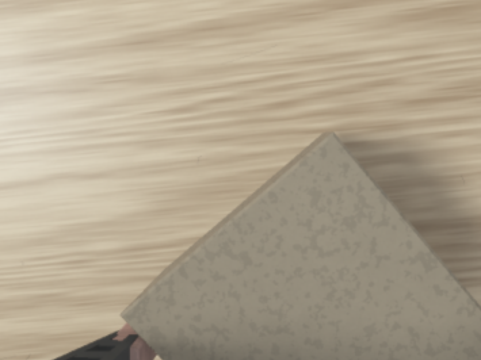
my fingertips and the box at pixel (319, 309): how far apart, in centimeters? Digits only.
2.3
